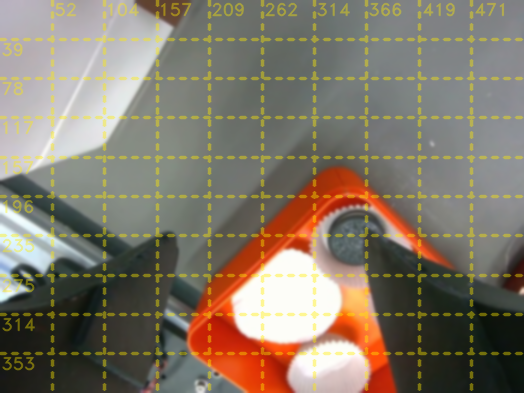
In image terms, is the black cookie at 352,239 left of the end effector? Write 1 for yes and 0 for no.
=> 0
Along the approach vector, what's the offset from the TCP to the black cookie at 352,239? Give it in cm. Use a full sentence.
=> Counting only the direction the gripper points, the black cookie at 352,239 is ahead of the jaw tips by 5.8 centimeters.
